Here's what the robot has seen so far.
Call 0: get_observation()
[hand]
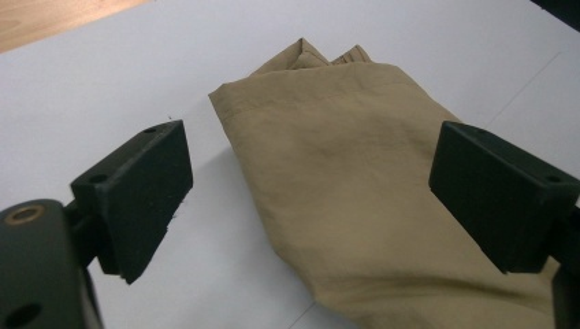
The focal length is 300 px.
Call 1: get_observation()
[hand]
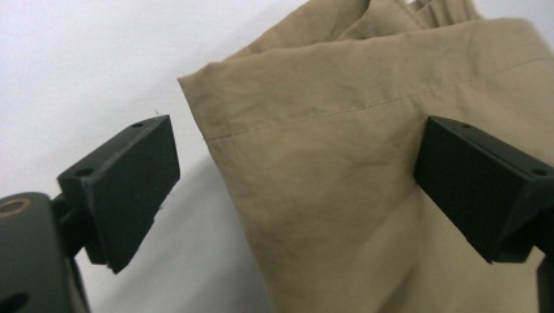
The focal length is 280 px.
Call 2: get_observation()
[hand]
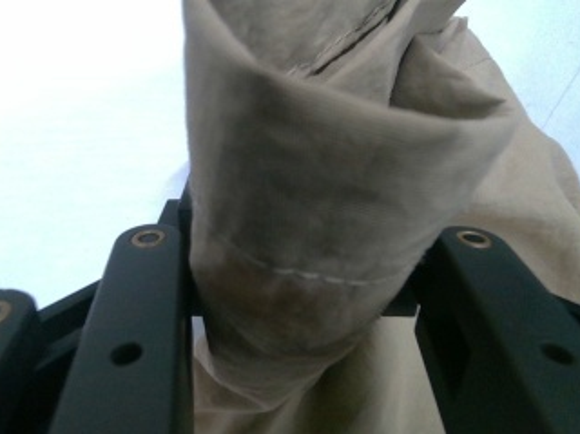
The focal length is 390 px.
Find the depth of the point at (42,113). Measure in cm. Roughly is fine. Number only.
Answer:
14
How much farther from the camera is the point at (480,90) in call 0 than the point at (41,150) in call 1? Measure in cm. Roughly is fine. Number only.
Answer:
17
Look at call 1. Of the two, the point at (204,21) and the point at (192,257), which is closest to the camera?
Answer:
point at (192,257)
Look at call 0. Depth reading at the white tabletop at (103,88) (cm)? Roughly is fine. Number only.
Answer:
24
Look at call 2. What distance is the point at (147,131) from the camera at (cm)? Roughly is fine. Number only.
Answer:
15
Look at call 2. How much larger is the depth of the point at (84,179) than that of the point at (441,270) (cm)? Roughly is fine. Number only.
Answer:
6
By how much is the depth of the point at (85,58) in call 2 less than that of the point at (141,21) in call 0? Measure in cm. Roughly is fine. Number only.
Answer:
12
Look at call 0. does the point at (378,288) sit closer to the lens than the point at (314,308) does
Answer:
yes
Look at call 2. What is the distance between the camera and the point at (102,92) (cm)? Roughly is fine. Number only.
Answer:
15
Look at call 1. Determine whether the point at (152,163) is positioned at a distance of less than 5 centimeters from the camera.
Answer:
no
